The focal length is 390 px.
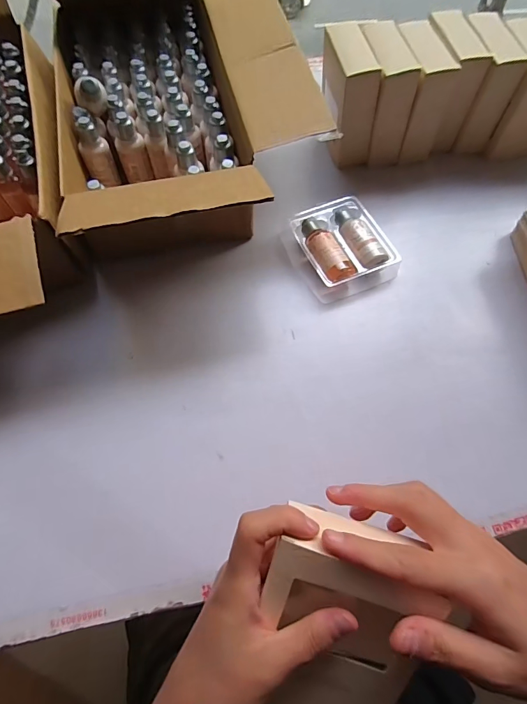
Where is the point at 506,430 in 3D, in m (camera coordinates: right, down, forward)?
(0.204, 0.066, 0.323)

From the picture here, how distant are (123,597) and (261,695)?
0.129 m

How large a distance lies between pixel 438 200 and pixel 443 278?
0.123 meters

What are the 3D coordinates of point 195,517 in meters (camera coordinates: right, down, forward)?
(-0.053, 0.129, 0.301)

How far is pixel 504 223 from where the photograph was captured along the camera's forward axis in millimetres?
430

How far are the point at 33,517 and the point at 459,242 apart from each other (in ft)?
1.594

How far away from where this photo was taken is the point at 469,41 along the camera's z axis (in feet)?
1.301

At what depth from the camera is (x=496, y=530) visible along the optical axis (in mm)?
294

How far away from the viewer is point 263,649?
19.6 centimetres

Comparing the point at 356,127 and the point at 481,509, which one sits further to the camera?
the point at 356,127

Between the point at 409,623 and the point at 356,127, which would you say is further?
the point at 356,127

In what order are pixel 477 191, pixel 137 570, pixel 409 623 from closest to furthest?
1. pixel 409 623
2. pixel 137 570
3. pixel 477 191

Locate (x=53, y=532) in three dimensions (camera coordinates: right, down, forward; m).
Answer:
(-0.162, 0.139, 0.297)

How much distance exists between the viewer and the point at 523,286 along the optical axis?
0.393m

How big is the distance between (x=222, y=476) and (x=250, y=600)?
118 mm

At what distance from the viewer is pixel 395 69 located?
0.373 metres

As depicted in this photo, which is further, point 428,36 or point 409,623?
point 428,36

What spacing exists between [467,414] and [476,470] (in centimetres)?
4.6

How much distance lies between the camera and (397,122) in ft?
1.382

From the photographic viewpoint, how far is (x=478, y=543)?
0.668ft

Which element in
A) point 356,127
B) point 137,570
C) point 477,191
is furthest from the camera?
point 477,191

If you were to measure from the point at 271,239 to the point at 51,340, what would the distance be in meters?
0.240

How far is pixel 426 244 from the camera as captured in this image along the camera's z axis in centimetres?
42.8
